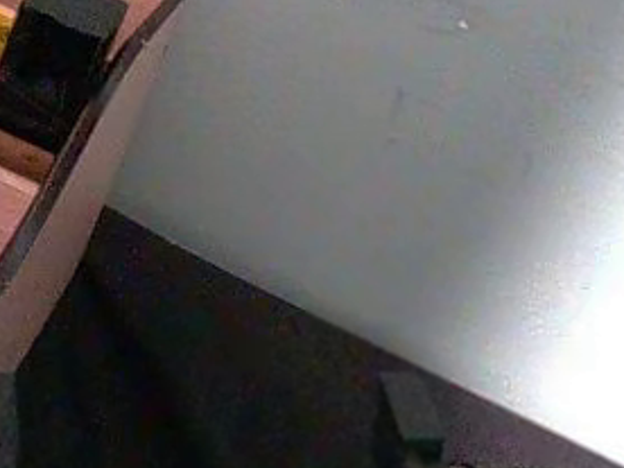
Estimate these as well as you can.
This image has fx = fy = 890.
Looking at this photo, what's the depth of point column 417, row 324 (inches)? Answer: 18.3 inches
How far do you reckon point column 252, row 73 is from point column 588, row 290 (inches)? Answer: 7.3 inches
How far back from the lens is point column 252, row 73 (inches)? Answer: 16.2 inches
